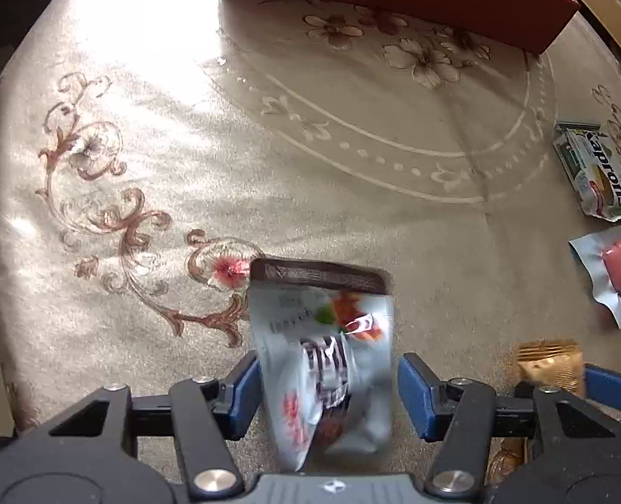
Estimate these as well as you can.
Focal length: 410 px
**Roughly how far is the spot at [353, 146] from the spot at [358, 173] in the actual scene?**
17 millimeters

**depth from camera for the spot at [587, 196]**
222 millimeters

**Estimate depth: the spot at [595, 483].**
47 millimeters

**What's the extra depth of the spot at [353, 146] beyond the spot at [258, 314]?**
69 millimeters

**Depth to the spot at [358, 173], please.**
204 millimeters

